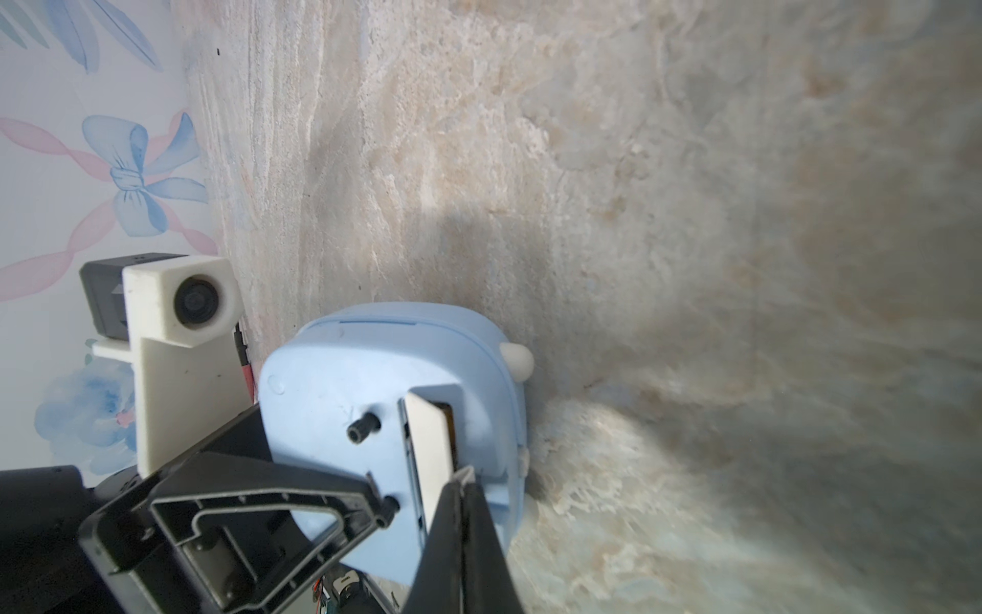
- How do I get my jaws over to the alarm seen at (330, 394)? Need all three directions. Answer in centimetres.
- 4.4 centimetres left, 1.7 centimetres up and 2.2 centimetres forward
